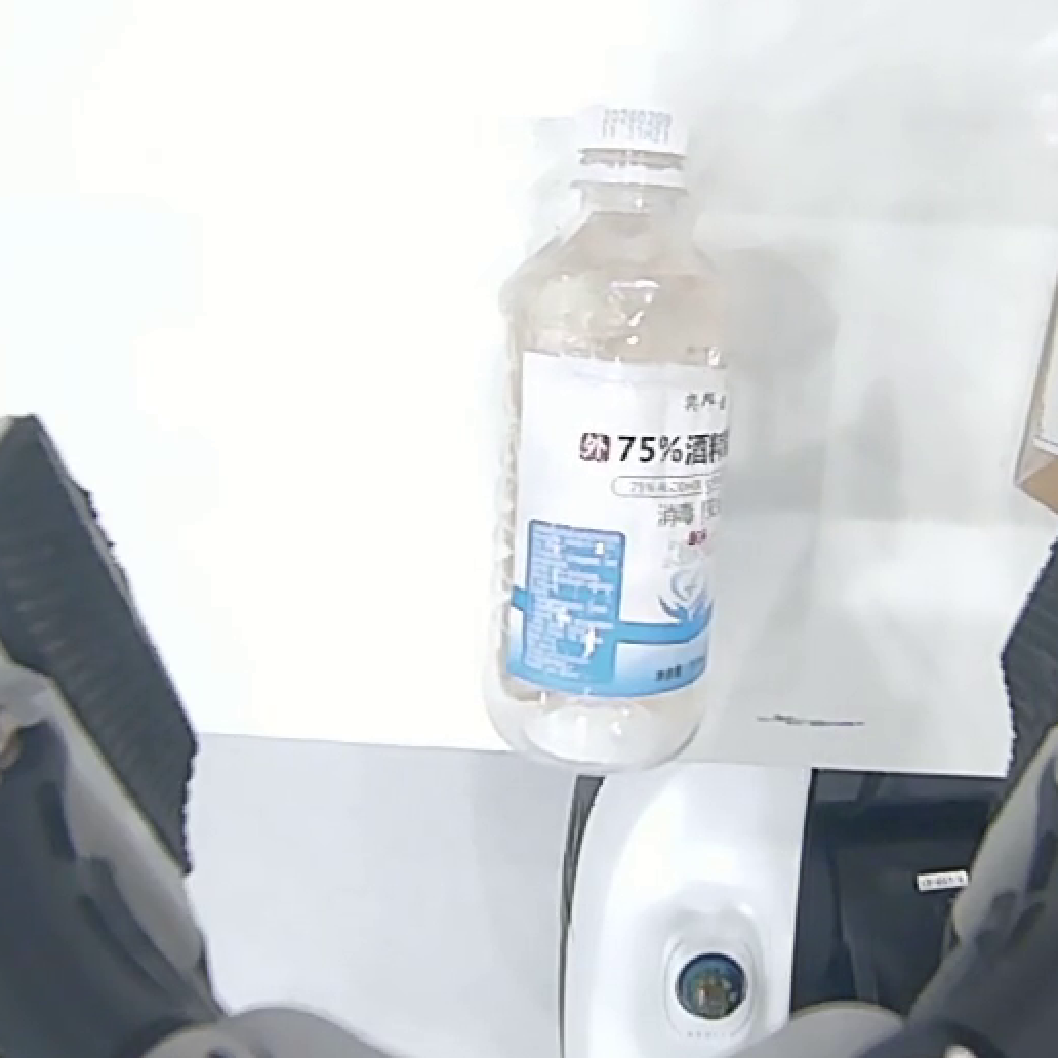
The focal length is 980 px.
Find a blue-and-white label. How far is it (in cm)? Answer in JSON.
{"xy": [618, 462], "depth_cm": 24.6}
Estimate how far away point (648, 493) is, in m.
0.249
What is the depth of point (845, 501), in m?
0.316
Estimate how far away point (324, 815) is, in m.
1.020
